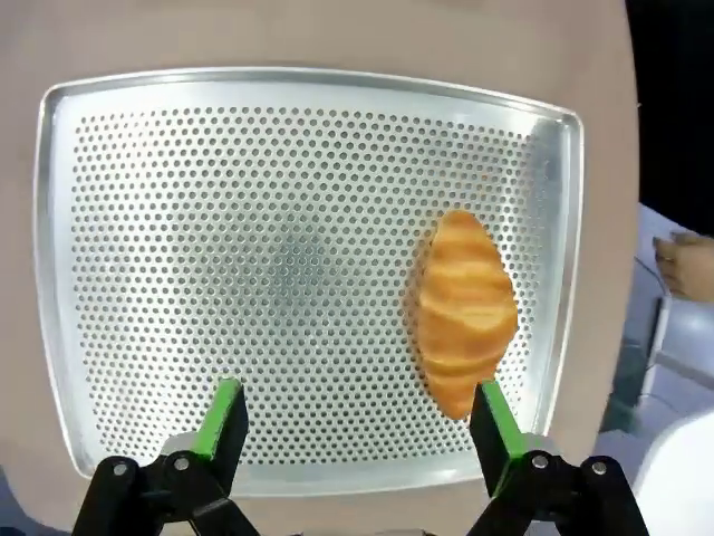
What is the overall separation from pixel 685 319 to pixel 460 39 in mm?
1956

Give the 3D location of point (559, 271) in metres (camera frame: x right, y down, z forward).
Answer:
(0.160, -0.004, 0.295)

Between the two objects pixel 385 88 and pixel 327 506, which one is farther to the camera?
pixel 327 506

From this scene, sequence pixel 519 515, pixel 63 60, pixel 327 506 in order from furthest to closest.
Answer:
pixel 327 506, pixel 63 60, pixel 519 515

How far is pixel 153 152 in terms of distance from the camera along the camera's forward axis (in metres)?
0.235

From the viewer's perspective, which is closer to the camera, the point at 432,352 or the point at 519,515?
the point at 519,515

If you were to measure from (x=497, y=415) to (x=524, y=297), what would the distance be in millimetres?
207

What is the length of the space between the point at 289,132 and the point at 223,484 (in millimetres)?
212

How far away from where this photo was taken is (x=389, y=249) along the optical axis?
27.1cm

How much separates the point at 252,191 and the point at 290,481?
0.722 feet

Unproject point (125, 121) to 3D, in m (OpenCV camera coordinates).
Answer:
(-0.157, -0.105, 0.227)

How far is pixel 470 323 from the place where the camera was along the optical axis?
23.6 centimetres

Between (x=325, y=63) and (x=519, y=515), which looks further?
(x=325, y=63)

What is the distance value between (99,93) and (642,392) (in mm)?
2019

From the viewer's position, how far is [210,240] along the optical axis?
0.822 ft

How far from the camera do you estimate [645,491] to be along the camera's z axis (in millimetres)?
384

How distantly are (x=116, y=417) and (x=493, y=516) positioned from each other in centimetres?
29.0

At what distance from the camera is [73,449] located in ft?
0.814

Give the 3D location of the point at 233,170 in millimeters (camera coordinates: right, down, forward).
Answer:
(-80, -69, 246)

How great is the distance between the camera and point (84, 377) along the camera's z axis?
25.1cm

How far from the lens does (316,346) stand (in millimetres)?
274

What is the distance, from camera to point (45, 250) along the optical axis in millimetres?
227

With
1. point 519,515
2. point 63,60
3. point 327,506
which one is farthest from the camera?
point 327,506
